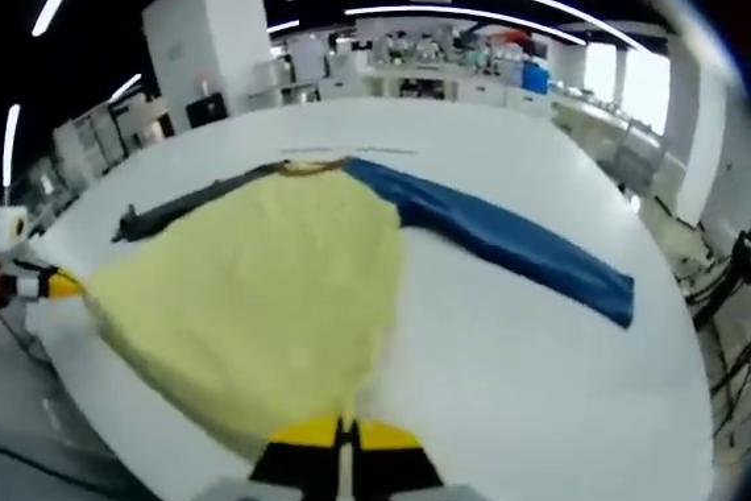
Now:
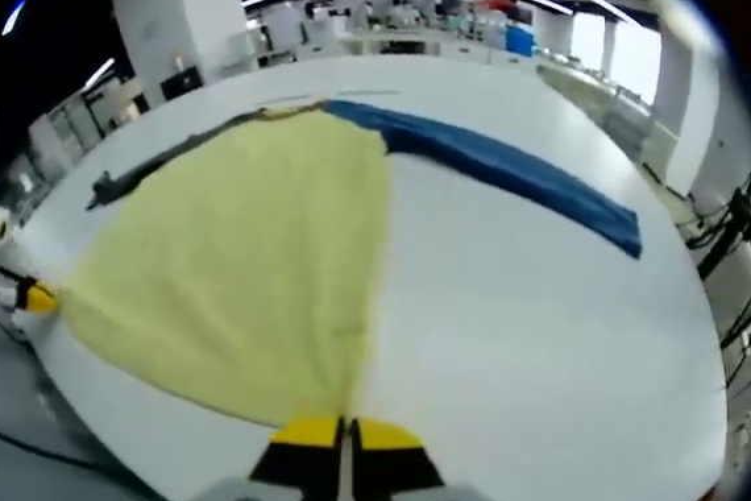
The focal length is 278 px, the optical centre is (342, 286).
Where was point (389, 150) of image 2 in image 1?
[402, 224]
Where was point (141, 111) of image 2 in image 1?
[166, 134]
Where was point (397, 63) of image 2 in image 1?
[416, 109]
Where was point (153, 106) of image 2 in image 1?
[178, 130]
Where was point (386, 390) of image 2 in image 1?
hidden
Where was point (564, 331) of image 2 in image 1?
[537, 410]
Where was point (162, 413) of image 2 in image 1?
[195, 454]
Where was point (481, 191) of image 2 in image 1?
[483, 272]
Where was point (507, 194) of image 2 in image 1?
[507, 274]
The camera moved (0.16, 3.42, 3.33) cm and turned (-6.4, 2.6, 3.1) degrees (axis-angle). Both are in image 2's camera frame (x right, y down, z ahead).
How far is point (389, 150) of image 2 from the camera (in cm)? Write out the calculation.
In image 1: (402, 224)
Lens distortion: too large to triangulate
Estimated depth ≈ 25.8 cm
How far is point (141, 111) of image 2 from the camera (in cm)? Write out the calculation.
In image 1: (166, 134)
Lens distortion: too large to triangulate
Estimated depth ≈ 232.5 cm
